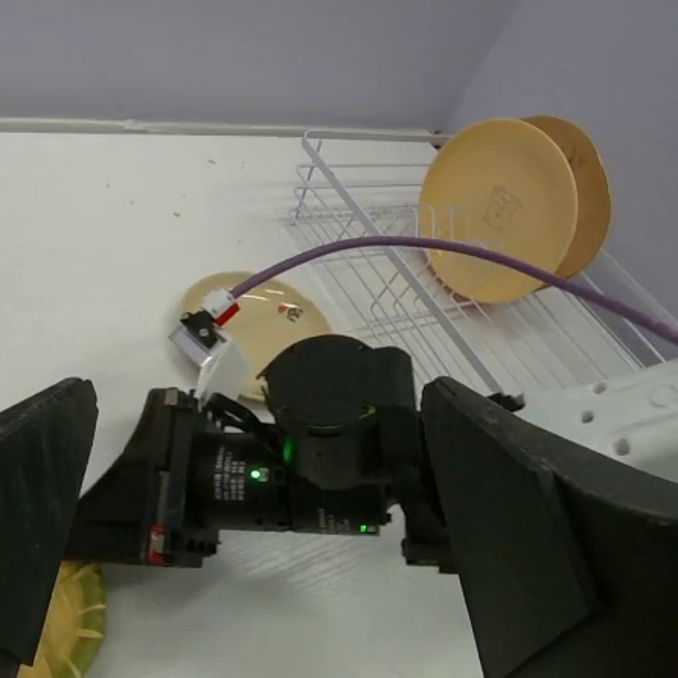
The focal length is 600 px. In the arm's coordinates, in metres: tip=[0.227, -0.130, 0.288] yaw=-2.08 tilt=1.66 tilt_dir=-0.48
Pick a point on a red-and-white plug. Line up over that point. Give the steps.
Red-and-white plug: pixel (223, 313)
Where the gripper would land: (112, 674)
Gap right in the picture ≈ 0.022 m
Gap up in the picture ≈ 0.185 m
Picture right, in the arm's axes = (cos(yaw), sin(yaw)) = (cos(-2.08), sin(-2.08)) = (-0.487, -0.873)
Picture up, in the arm's axes = (-sin(yaw), cos(yaw)) = (0.873, -0.487)
Move = gap right × picture right + gap up × picture up = 0.022 × (-0.487, -0.873) + 0.185 × (0.873, -0.487) = (0.151, -0.109) m
Target = tip + move = (0.227, -0.130) + (0.151, -0.109) = (0.378, -0.239) m
Distance to move = √(0.151² + (-0.109)²) = 0.186 m
Lined up already (within 0.02 m)? 0.186 ≥ 0.02, so no
